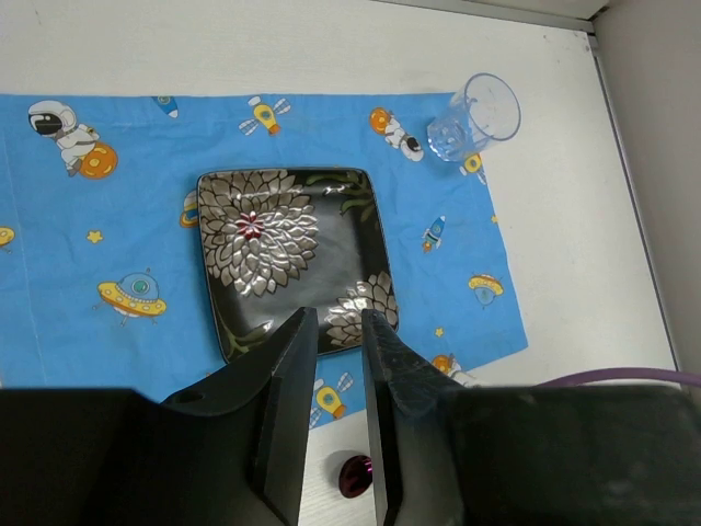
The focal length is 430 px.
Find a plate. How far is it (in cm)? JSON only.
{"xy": [292, 240], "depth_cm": 44.6}
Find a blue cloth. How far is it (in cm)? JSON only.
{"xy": [85, 229], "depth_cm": 37.7}
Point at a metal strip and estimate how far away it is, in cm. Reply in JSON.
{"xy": [519, 15], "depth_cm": 68.0}
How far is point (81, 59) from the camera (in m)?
0.399
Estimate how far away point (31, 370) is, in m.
0.346
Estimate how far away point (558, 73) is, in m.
0.691
